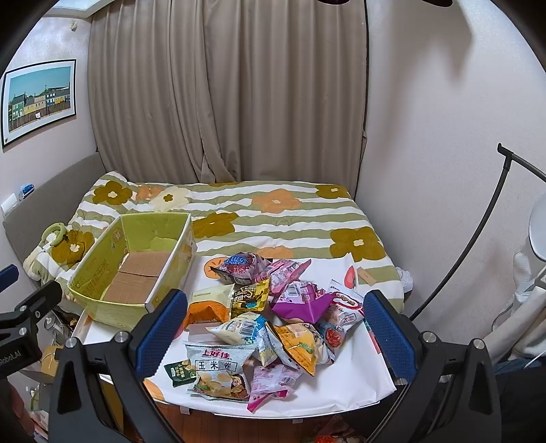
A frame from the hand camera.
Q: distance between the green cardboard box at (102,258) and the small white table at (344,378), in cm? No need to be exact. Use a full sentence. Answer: The straight-line distance between the green cardboard box at (102,258) and the small white table at (344,378) is 65 centimeters.
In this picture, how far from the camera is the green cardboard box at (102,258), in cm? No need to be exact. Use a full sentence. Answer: From the look of it, the green cardboard box at (102,258) is 44 centimeters from the camera.
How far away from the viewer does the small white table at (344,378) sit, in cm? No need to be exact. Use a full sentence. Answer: From the lens, the small white table at (344,378) is about 29 centimeters away.
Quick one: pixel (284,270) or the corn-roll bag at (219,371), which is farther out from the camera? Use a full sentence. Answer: Looking at the corn-roll bag at (219,371) and pixel (284,270), the one further back is pixel (284,270).
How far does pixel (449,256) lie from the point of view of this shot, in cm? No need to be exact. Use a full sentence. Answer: Along the camera's viewing axis, pixel (449,256) is 58 centimeters out.
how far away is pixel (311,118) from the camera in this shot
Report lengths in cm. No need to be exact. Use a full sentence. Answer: From the viewpoint of this photo, pixel (311,118) is 132 centimeters away.
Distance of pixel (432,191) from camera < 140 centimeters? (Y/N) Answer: Y.
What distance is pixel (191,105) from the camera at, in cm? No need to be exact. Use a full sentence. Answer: The camera is separated from pixel (191,105) by 115 centimeters.
